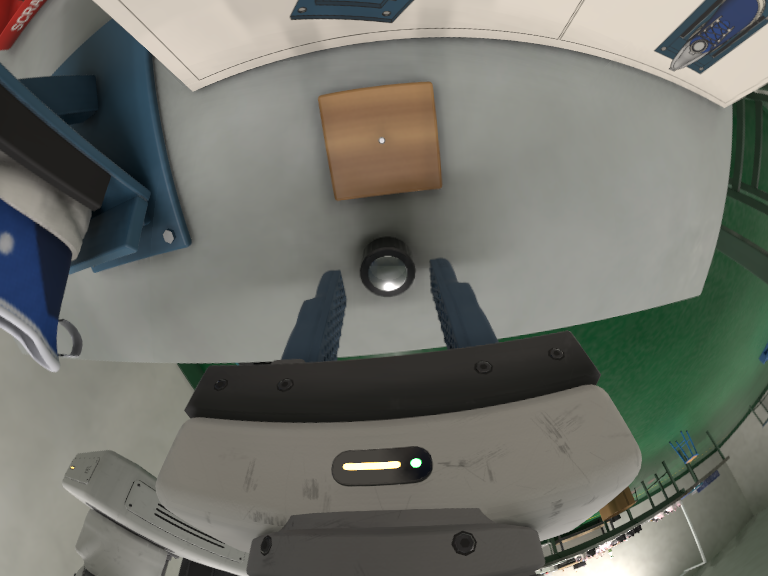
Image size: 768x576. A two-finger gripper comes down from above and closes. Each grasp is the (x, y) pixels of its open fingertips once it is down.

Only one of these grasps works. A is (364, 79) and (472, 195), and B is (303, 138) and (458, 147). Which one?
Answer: B

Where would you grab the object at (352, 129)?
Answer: [[307, 152], [457, 133]]

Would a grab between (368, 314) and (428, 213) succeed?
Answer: Yes

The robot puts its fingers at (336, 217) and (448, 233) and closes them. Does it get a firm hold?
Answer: No

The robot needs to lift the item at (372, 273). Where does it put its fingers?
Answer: [[344, 265], [431, 261]]

